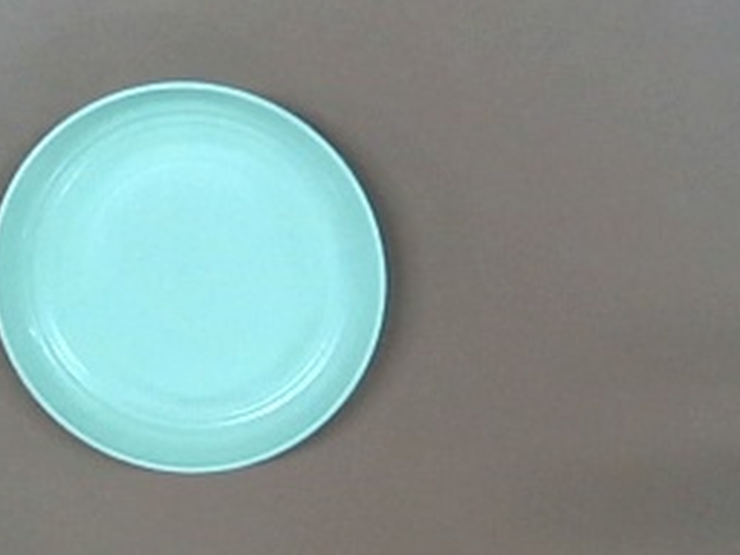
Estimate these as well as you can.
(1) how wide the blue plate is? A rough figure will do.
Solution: 20 cm
